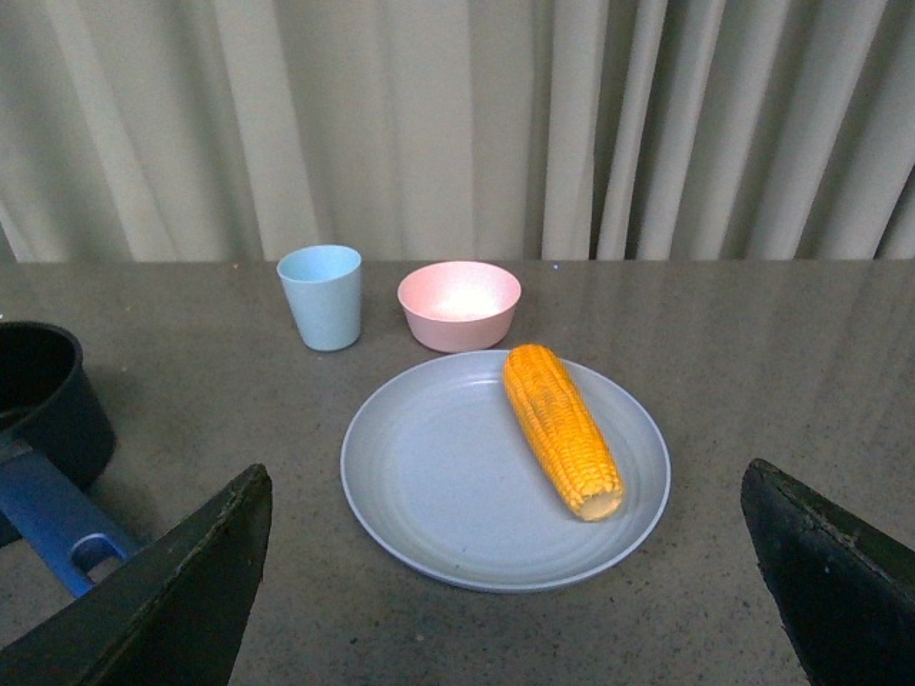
how far do I still have to push forward to be even with the corn at pixel x=559, y=430 About 22.9 centimetres
Give the horizontal offset in the image from the fingertips to the corn at pixel x=559, y=430. Right: 6.0 centimetres
